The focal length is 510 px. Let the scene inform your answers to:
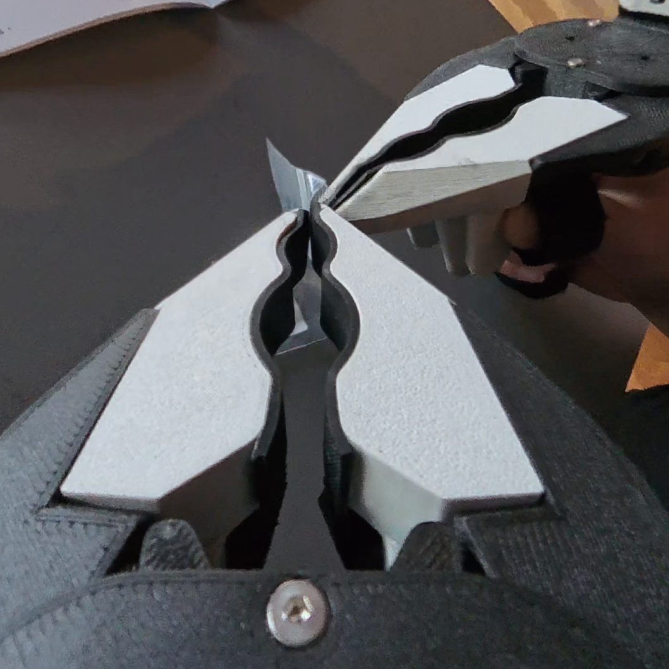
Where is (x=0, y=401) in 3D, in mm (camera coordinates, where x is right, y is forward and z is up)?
(-93, 141, -17)

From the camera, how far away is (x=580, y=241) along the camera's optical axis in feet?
0.585

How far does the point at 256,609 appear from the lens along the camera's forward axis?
55 millimetres

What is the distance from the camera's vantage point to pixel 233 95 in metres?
0.219

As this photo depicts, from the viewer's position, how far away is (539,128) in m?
0.156

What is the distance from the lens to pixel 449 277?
249mm

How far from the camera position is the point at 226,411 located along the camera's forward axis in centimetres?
7.8

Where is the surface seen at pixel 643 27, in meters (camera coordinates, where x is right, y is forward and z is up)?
(0.121, 0.188, 0.121)

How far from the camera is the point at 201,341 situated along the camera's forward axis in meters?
0.089

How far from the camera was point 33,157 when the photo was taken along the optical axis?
165 millimetres

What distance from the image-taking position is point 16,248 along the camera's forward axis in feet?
0.506

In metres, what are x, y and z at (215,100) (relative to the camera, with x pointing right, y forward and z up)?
(-0.054, 0.212, 0.106)

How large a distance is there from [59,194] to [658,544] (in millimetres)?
181
